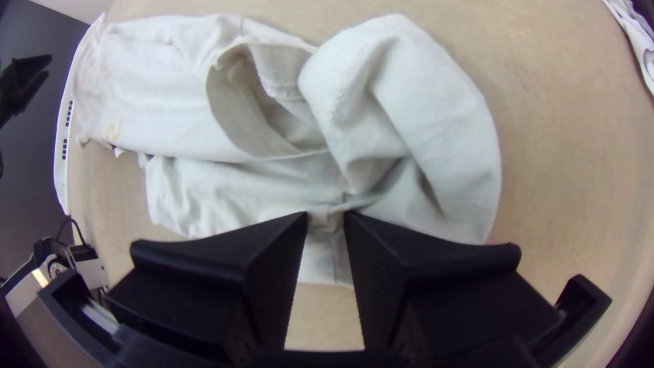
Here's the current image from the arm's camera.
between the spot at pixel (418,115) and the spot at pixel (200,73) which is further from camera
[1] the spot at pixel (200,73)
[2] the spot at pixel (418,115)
1

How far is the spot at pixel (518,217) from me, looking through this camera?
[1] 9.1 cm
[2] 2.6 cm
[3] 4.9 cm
1

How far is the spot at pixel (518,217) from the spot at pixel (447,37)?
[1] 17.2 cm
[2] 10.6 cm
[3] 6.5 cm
2

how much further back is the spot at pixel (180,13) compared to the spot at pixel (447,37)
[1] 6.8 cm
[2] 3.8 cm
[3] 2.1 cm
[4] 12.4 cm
1

